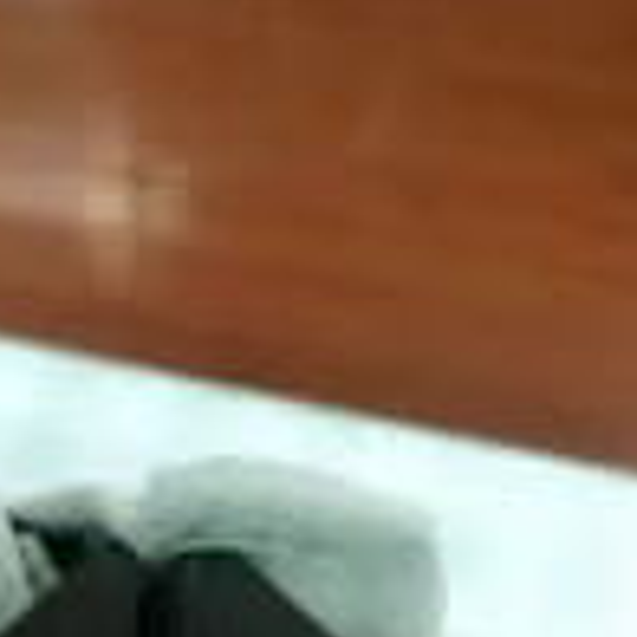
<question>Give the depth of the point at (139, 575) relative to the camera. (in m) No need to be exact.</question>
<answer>about 0.18 meters</answer>
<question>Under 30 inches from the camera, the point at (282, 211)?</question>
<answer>no</answer>
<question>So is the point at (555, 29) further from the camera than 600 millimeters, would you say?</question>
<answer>yes</answer>
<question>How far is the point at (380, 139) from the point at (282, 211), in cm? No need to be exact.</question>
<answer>about 10 centimeters</answer>
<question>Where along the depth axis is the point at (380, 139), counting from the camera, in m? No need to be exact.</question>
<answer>about 1.04 meters</answer>
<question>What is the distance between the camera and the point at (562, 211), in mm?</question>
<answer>about 1002 millimeters</answer>
